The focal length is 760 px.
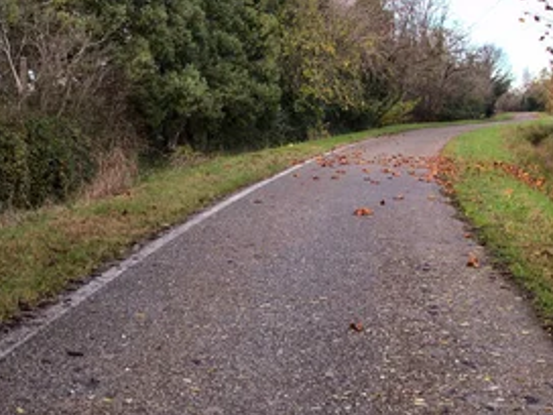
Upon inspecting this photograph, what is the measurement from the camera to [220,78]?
2581 centimetres

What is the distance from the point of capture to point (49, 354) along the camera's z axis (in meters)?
4.50

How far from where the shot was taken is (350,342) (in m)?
4.97

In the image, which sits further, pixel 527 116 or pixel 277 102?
pixel 527 116

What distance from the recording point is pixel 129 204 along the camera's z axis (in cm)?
1026

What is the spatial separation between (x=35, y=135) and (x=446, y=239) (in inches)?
266

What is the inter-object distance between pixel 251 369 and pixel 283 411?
2.04 ft

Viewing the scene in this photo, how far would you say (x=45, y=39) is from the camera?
1610 centimetres

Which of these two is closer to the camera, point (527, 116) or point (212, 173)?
point (212, 173)

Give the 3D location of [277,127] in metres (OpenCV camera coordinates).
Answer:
(-0.01, -3.43, 32.81)

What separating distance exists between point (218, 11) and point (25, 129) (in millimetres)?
16254

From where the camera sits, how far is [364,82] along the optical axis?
44.9 meters

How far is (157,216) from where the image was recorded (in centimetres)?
955

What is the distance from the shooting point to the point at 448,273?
7.07 metres

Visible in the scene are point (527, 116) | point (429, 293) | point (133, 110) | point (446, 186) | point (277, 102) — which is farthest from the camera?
point (527, 116)

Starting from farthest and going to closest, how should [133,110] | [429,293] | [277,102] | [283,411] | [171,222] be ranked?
[277,102]
[133,110]
[171,222]
[429,293]
[283,411]

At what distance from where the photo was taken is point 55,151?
1224 cm

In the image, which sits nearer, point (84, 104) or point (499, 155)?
point (84, 104)

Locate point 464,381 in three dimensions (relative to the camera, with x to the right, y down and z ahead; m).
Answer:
(1.04, 0.98, 4.39)

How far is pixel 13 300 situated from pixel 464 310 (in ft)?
11.1

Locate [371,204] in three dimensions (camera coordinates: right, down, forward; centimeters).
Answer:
(138, -4, 1152)

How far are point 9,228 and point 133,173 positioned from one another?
6.09 m

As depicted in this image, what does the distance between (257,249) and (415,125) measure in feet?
142
